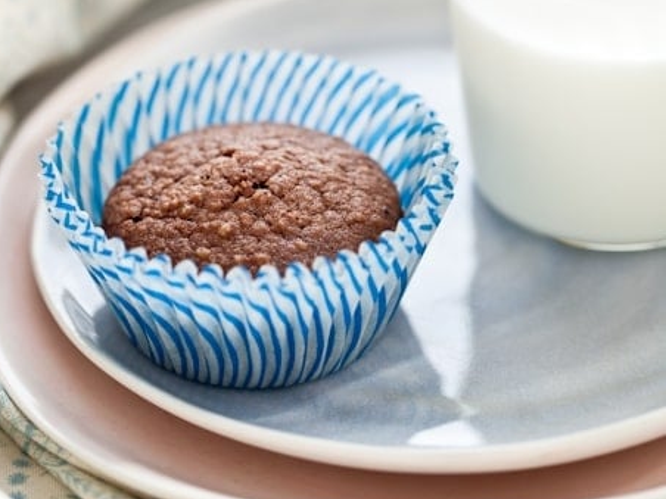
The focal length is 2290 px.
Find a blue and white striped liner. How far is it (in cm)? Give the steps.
Location: (242, 301)
Endpoints: (53, 218), (442, 212)
Size in pixels = √((442 − 53)² + (218 − 212)²) = 389 px
Real size ≈ 6.8 cm
Distance from the camera = focal length × real size / size in pixels = 2290 × 6.8 / 389 = 40.0 cm
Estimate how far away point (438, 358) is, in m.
0.407
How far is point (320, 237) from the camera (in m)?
0.398
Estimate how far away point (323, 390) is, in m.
0.400
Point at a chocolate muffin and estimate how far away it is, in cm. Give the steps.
Location: (251, 196)
Endpoints: (106, 202), (395, 193)
Size in pixels = √((395 − 106)² + (202 − 193)²) = 289 px
Real size ≈ 5.1 cm
Distance from the camera = focal length × real size / size in pixels = 2290 × 5.1 / 289 = 40.4 cm
